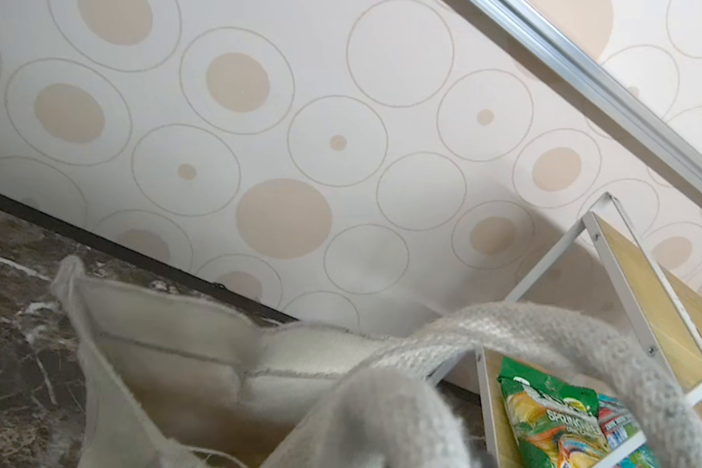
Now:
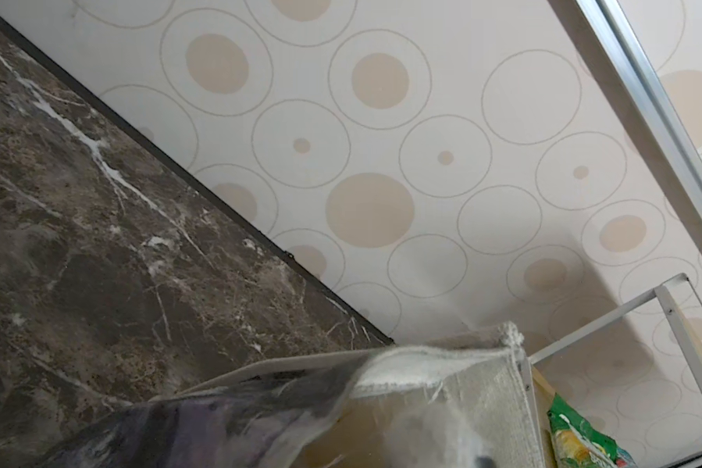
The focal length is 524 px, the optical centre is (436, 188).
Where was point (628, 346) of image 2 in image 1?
[607, 286]
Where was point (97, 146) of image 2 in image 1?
out of view
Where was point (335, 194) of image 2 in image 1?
[241, 212]
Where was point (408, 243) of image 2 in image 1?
[335, 241]
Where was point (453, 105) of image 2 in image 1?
[322, 86]
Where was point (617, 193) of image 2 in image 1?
[533, 128]
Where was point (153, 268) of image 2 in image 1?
[32, 335]
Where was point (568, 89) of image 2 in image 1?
[435, 33]
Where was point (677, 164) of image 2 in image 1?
[573, 77]
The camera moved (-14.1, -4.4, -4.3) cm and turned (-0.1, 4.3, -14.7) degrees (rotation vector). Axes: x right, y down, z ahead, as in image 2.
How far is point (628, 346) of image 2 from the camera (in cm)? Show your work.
Match in image 1: (607, 286)
Lens distortion: small, but non-square pixels can throw off triangulation
Depth by eye ≈ 78.3 cm
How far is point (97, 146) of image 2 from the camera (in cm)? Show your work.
Match in image 1: out of view, so can't triangulate
Depth by eye ≈ 46.2 cm
